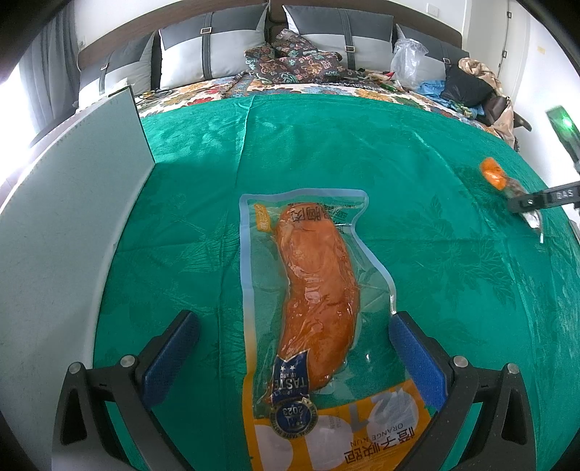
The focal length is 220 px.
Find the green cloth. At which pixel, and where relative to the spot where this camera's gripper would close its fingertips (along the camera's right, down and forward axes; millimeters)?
[399,163], offset (112, -124, 75)

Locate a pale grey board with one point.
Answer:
[73, 217]

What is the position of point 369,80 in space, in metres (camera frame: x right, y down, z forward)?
(0.331, -0.721, 0.725)

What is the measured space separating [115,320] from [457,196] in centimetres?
30.7

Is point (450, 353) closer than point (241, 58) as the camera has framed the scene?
Yes

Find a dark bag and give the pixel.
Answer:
[468, 87]

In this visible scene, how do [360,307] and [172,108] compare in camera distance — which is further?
[172,108]

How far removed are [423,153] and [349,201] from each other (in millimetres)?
158

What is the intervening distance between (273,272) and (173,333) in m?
0.066

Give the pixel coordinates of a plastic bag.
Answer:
[410, 58]

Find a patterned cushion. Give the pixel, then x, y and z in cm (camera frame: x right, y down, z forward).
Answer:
[290,62], at (-0.9, -73.0, 65.7)

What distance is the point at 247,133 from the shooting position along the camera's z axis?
23.5 cm

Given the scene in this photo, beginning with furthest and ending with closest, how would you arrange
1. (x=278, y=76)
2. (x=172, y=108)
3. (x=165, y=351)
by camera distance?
(x=278, y=76), (x=172, y=108), (x=165, y=351)

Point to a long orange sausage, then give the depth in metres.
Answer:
(315, 290), 0.108 metres

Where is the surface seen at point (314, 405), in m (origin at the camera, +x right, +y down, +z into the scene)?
(0.010, 0.072, 0.084)

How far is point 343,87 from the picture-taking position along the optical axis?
666 mm

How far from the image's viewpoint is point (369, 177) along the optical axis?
0.186m

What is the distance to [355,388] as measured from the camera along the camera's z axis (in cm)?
9.0

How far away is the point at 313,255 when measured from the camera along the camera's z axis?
11.9 cm

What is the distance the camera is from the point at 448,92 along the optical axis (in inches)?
30.13

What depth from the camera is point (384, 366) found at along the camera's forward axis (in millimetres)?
97

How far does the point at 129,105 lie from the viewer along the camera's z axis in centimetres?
11.9

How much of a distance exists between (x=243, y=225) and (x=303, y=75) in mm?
824
